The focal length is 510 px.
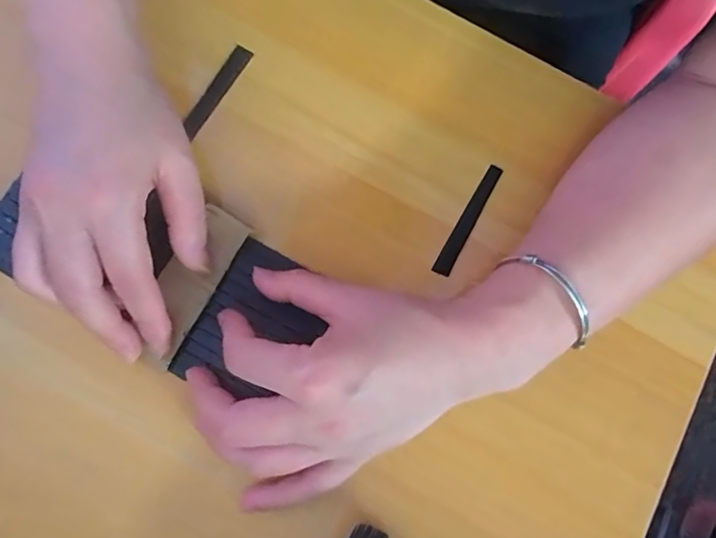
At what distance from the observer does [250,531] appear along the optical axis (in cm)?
31.1

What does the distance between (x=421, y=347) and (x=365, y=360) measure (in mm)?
26

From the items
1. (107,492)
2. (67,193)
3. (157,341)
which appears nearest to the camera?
(67,193)

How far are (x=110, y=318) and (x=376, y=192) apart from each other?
15.4cm

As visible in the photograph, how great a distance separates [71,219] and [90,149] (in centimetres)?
3.2

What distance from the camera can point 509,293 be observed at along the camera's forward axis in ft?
0.767

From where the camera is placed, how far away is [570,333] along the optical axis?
237mm

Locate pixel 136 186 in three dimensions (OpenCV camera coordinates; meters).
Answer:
(-0.096, -0.036, 0.219)

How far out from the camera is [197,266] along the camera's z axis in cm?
24.6

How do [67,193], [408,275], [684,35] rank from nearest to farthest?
[67,193] → [408,275] → [684,35]

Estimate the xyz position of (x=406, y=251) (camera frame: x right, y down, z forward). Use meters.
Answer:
(0.027, -0.010, 0.285)

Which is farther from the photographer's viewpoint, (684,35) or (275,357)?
(684,35)

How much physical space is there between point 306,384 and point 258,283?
70mm

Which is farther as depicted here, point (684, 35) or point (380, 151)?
point (684, 35)

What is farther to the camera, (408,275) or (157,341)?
(408,275)

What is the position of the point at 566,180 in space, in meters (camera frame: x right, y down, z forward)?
(0.114, -0.048, 0.275)

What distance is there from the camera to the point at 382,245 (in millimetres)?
286

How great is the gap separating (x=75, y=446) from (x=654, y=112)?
0.394m

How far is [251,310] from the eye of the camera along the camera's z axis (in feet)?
0.831

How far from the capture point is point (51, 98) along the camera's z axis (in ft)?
0.747

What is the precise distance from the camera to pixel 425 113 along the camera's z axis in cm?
30.4

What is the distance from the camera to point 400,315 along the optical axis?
229mm

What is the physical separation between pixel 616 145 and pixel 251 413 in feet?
0.750
